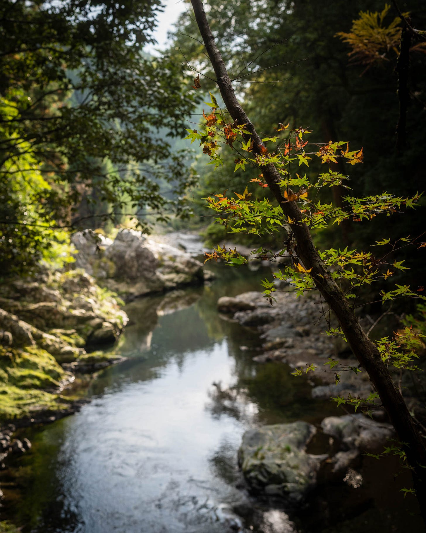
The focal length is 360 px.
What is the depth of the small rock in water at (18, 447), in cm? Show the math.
Endpoints: (10, 448), (26, 448)
Real size ≈ 28.5 cm
Size in the image = 26 − 10 = 16 px
Depth = focal length × real size ÷ size in the image = 360 × 28.5 ÷ 16 = 641.2 cm
